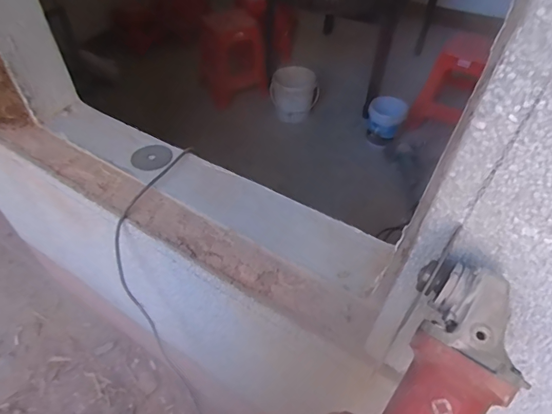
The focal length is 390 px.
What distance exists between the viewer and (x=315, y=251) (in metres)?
0.704

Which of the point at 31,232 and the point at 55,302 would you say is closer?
the point at 31,232

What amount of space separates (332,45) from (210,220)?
193.8cm

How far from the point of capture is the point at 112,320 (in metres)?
1.640

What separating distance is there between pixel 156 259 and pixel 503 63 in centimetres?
68.6

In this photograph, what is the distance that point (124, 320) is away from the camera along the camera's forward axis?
5.365 ft

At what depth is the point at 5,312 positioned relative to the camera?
163.8 centimetres

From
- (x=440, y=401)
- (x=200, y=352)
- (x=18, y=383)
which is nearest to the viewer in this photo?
(x=440, y=401)

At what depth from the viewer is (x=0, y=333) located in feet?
5.195

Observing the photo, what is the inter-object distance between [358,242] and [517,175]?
43.7 cm

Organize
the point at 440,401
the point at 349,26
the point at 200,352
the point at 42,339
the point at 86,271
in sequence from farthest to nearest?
the point at 349,26, the point at 42,339, the point at 86,271, the point at 200,352, the point at 440,401

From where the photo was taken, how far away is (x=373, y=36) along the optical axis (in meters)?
2.271

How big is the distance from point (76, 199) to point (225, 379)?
0.595m

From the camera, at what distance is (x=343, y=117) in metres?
2.543

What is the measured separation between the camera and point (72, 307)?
167.3cm

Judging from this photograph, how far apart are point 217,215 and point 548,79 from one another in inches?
23.94

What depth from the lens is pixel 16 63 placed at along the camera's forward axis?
77.9 centimetres

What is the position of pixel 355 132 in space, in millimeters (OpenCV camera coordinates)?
(492, -466, 2529)

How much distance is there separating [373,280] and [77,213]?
66.0 cm

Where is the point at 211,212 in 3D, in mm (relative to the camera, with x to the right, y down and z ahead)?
(-128, 12, 772)

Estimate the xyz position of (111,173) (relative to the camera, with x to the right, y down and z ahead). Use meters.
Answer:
(-0.361, -0.074, 0.837)

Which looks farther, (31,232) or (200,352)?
(31,232)
